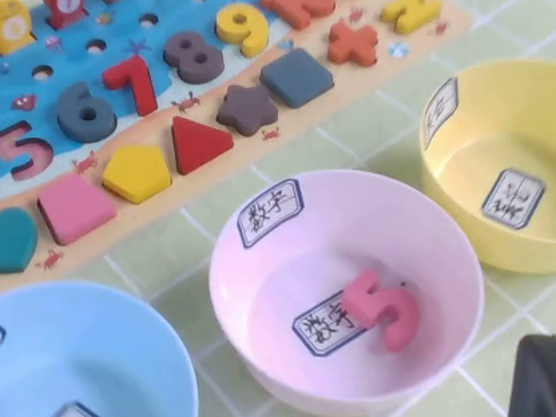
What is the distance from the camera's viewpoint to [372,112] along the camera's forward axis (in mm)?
473

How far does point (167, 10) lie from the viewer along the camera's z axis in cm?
51.8

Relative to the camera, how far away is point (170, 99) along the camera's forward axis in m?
0.473

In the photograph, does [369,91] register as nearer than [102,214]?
No

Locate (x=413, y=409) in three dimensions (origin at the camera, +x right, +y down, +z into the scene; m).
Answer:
(0.060, 0.090, 0.362)

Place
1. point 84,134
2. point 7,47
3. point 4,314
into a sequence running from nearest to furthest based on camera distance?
point 4,314
point 84,134
point 7,47

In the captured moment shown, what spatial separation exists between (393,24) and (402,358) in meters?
0.238

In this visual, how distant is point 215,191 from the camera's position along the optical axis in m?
0.435

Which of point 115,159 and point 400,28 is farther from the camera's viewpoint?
point 400,28

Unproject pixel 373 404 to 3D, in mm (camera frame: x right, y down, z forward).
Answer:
(38, 77, 319)

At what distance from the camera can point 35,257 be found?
406mm

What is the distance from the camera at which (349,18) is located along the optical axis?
52.1cm

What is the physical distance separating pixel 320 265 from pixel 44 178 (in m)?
0.154

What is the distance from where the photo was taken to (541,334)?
1.270ft

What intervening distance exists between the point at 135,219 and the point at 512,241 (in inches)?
7.40

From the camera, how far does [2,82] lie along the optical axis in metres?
0.474

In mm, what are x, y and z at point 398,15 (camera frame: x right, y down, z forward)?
(77, -123, 521)

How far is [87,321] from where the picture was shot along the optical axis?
0.360 m

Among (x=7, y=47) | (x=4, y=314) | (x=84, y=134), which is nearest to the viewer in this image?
(x=4, y=314)

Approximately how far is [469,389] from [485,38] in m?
0.242

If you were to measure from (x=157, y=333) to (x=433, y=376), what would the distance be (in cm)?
11.6

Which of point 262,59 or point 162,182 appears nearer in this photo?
point 162,182

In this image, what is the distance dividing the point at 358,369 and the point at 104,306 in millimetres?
118
